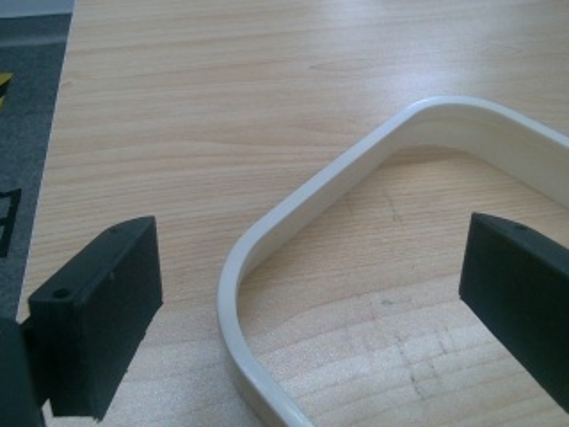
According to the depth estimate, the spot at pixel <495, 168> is 8.3 inches from the camera.
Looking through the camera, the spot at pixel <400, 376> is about 5.7 inches away.
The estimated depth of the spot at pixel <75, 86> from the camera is 9.2 inches.
